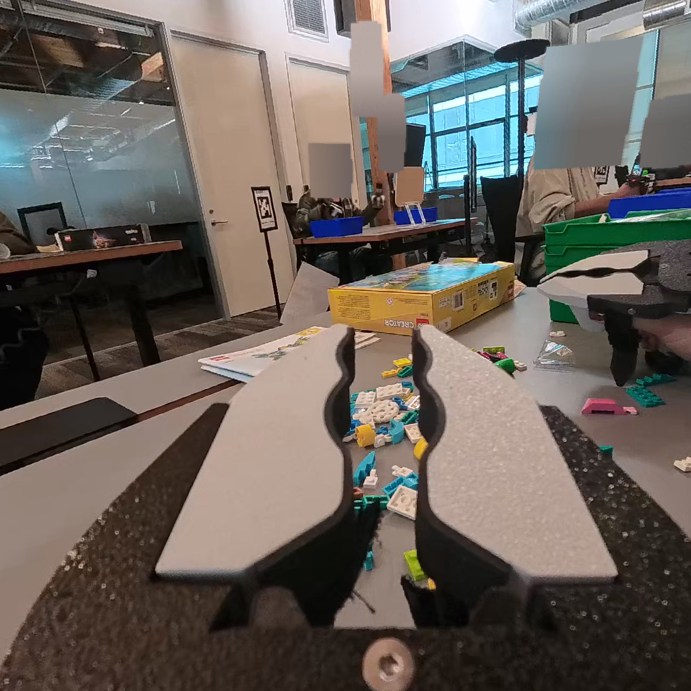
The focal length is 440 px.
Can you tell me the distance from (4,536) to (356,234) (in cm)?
267.9

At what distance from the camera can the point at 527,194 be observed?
2.15 m

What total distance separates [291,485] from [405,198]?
2.97 metres

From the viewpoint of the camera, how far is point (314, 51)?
4732 millimetres

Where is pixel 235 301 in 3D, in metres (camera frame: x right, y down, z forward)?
(-1.079, -0.434, 4.491)

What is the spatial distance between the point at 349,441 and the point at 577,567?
28.3 cm

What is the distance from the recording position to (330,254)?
3.12 metres

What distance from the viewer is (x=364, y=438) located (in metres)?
0.32

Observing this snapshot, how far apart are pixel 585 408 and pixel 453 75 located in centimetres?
569.7

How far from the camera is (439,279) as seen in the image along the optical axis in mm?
636

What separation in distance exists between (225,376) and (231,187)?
422.6cm

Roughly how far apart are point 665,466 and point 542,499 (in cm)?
25.4

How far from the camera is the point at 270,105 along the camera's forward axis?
4491 mm

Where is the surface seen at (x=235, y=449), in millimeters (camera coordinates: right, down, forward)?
(-21, 20, 84)

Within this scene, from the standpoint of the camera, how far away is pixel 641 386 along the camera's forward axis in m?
0.35

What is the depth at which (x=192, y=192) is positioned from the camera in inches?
161.52

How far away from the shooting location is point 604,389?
0.37 meters

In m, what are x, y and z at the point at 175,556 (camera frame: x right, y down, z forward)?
(-0.025, 0.031, 0.066)
